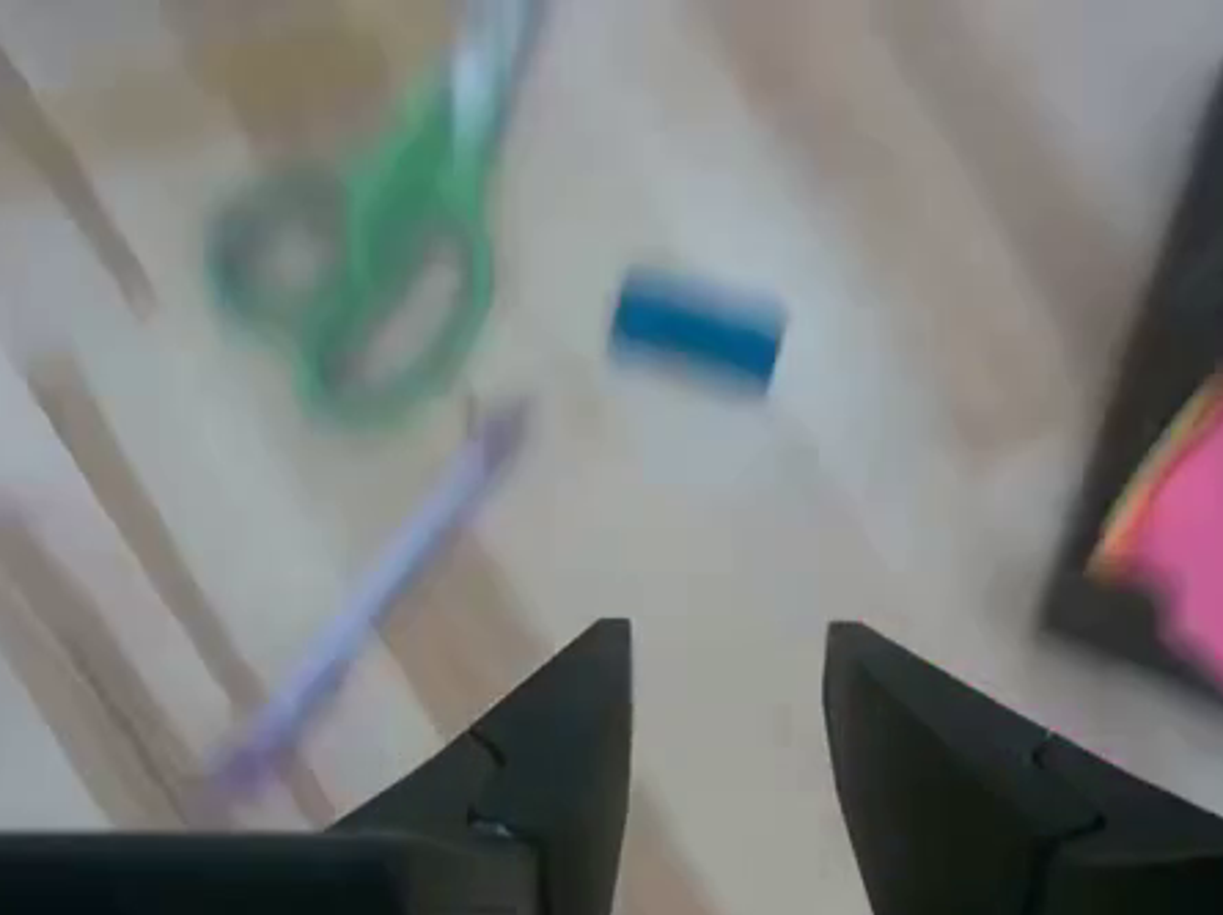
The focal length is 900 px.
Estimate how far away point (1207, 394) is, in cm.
26.3
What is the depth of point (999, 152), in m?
0.280
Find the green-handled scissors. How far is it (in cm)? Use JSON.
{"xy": [364, 218], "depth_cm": 25.6}
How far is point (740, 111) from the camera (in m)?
0.273
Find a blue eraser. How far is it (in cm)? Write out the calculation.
Location: (693, 325)
Endpoints: (620, 307), (779, 348)
Span in pixels = sqrt((779 - 620)^2 + (348 - 307)^2) = 164 px
Physical span: about 4.9 cm
Distance = focal length * physical span / span in pixels = 900 * 4.9 / 164 = 26.9 cm
